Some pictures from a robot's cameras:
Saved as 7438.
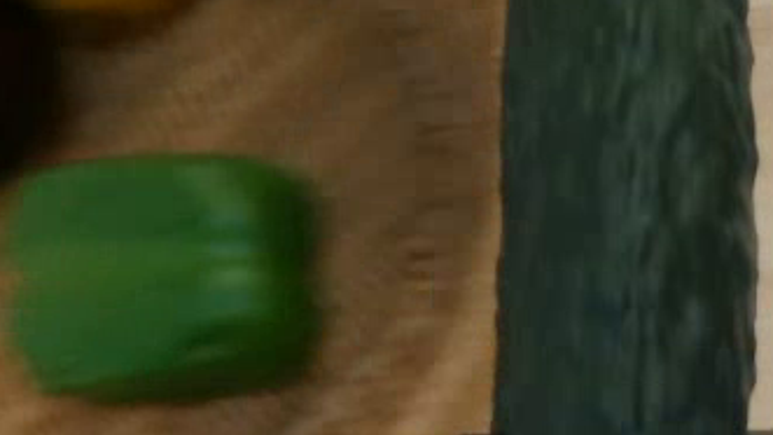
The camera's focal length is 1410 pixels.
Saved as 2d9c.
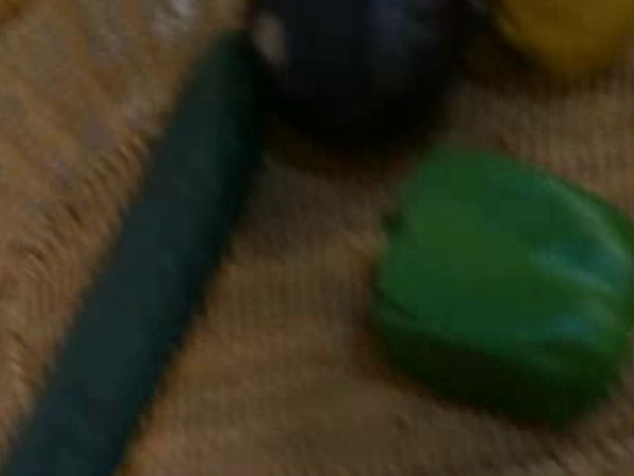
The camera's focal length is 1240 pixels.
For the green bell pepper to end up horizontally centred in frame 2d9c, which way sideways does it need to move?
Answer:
Left.
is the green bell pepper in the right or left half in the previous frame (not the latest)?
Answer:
Left.
